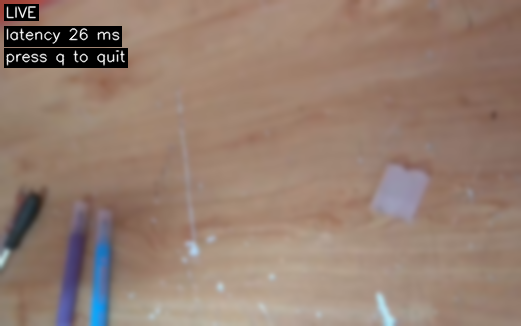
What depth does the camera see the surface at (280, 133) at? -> I'd say 32.1 cm.
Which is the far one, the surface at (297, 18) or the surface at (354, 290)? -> The surface at (297, 18) is farther.
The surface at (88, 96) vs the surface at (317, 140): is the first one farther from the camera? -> yes
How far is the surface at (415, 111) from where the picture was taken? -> Depth: 28.9 cm.
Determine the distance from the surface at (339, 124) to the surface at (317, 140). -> Approximately 2.3 cm.
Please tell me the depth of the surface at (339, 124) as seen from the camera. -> That's 30.5 cm.
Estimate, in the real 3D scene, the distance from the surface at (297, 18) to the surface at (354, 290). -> 25.0 cm
